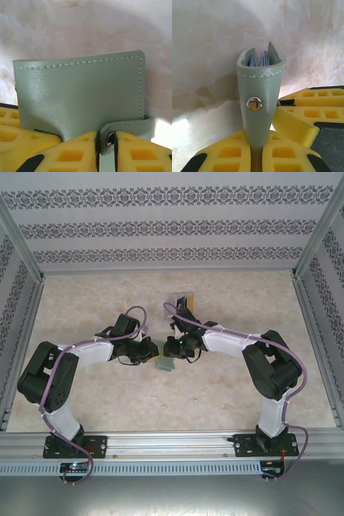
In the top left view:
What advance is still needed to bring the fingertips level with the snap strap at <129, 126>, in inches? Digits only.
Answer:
0.2
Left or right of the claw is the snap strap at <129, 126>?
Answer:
right
